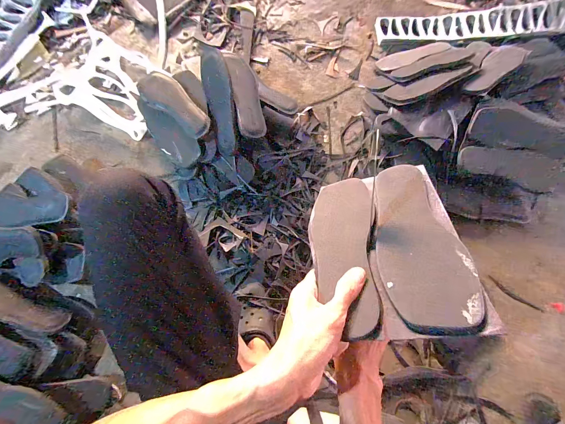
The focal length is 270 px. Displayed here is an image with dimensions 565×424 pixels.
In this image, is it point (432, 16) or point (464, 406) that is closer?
point (464, 406)

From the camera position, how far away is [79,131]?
77.1 centimetres

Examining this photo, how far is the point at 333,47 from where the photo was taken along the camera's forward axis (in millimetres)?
874

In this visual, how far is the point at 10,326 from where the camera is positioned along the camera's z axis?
57.4 centimetres

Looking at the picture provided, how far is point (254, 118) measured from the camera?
667 mm

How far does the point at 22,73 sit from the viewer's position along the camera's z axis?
0.82 meters

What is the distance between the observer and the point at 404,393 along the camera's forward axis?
1.992 ft

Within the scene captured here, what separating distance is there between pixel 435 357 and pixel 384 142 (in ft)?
1.77

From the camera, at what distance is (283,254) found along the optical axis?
654 mm

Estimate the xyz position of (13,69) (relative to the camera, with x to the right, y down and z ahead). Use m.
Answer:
(-0.817, -0.434, 0.827)

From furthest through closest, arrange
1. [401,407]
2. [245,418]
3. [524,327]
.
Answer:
[524,327], [401,407], [245,418]

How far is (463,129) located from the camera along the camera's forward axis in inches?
27.71

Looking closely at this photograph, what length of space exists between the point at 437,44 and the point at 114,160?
1.01 m

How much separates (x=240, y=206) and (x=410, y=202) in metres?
0.42

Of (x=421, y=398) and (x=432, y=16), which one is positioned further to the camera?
(x=432, y=16)

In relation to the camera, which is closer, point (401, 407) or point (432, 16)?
point (401, 407)

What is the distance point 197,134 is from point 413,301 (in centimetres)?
59.9

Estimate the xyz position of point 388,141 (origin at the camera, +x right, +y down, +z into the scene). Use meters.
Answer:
(0.283, -0.189, 0.730)

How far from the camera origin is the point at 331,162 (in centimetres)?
75.9

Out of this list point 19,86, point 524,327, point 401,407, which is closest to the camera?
point 401,407

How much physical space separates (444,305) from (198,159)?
0.60 m

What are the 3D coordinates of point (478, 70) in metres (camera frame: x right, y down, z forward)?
(0.548, -0.397, 0.764)

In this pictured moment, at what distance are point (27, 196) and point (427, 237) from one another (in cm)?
83.8
